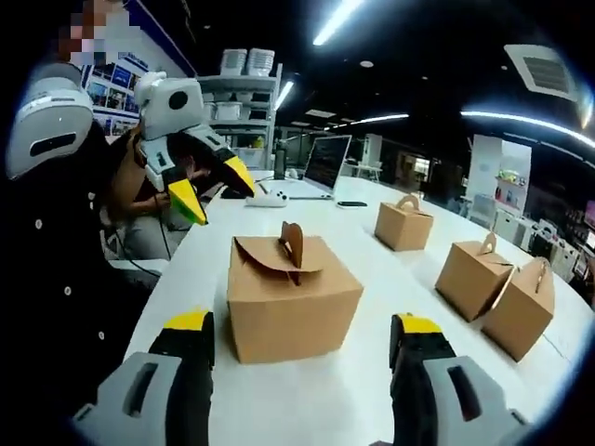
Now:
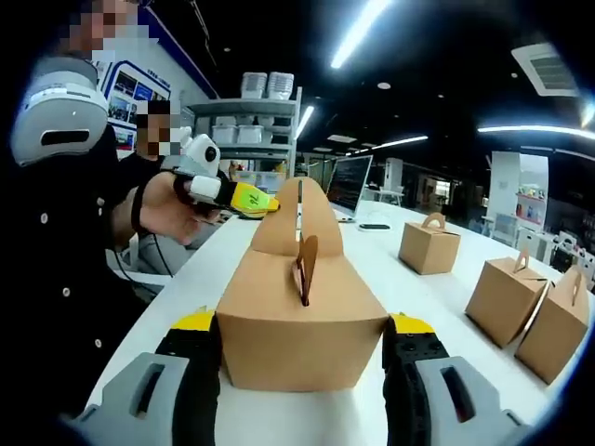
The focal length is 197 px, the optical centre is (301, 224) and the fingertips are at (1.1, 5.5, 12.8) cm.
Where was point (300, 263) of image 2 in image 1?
[286, 245]
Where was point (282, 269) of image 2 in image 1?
[271, 251]
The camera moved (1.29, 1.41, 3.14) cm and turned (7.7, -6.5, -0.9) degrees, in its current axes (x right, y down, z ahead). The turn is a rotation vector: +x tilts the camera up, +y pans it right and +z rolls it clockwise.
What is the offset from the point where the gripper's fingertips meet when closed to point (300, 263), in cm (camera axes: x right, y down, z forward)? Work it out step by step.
Match in image 1: (286, 245)
Lens distortion: small
Corrected for the turn = (286, 245) rotated by (-7.7, 6.5, 0.9) degrees = (308, 272)
Disparity in y = 272 − 263 = 9 px, too small to triangulate
Depth by eye ≈ 13.8 cm
Right of the camera = (x − centre x) × depth / focal length = (300 − 301) × 13.8 / 197 = -0.1 cm
Down from the camera = (y − centre y) × depth / focal length = (263 − 224) × 13.8 / 197 = 2.7 cm
Offset = (right, down, depth) − fingertips = (-0.1, 2.7, 13.8) − (1.1, 5.5, 12.8) = (-1.2, -2.8, 1.0) cm
Is that point where the fingertips would close? no
